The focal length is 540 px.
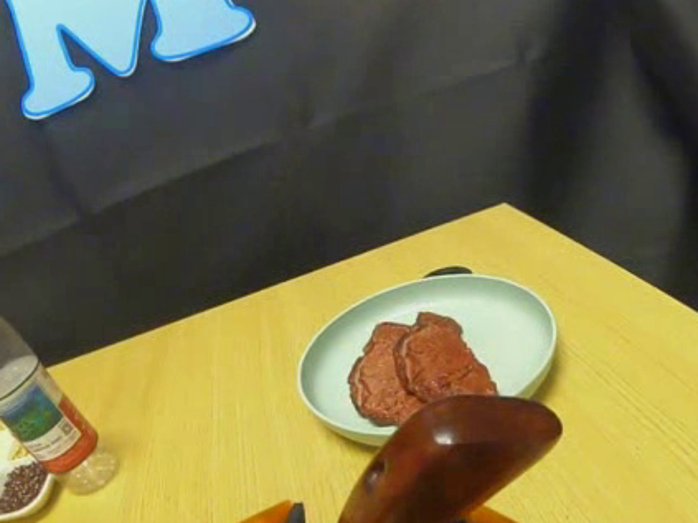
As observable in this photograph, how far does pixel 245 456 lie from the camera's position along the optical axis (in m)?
0.37

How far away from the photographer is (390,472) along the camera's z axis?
9.6 centimetres

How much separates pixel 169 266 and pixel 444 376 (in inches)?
19.62

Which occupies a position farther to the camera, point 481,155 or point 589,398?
point 481,155

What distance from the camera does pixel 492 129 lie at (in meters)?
0.71

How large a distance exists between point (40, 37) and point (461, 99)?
61.5 centimetres

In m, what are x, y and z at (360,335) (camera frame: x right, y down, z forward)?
(0.010, 0.073, 0.457)

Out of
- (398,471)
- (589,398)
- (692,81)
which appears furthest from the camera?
(692,81)

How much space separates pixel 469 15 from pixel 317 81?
0.24 m

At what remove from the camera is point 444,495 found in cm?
9.0

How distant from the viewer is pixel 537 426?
0.287ft

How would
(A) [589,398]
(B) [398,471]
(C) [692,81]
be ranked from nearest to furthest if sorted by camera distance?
(B) [398,471] < (A) [589,398] < (C) [692,81]

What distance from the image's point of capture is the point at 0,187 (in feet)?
2.11

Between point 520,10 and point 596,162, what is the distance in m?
0.28

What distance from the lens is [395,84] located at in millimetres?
686

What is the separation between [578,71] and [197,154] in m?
0.56

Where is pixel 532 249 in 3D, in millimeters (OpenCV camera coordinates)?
(188, -14, 521)

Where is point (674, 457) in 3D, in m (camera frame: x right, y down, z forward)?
(0.180, 0.123, 0.235)

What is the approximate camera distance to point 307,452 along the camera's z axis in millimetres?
352

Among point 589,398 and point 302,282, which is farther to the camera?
point 302,282

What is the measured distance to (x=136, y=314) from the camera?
73.2cm

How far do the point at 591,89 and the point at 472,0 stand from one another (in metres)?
0.23

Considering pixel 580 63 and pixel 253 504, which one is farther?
pixel 580 63
